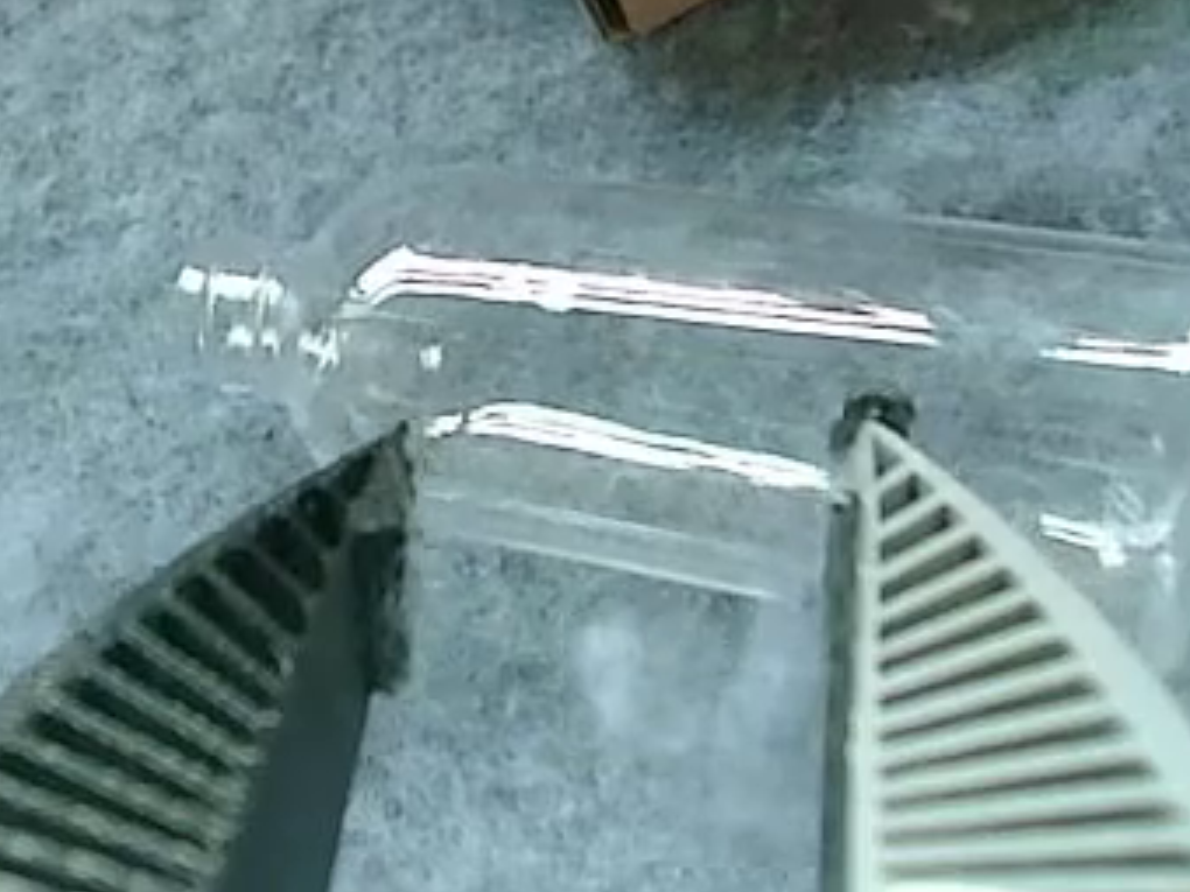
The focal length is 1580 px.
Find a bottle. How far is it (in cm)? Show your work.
Pixel: (617, 365)
Edge pixels: (667, 578), (729, 201)
Apparent span = √((729 − 667)² + (578 − 201)²) = 382 px
Actual span ≈ 4.6 cm
Depth = focal length × actual span / apparent span = 1580 × 4.6 / 382 = 19.0 cm
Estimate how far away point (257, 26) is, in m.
0.224
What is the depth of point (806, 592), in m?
0.180
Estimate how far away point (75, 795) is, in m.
0.094
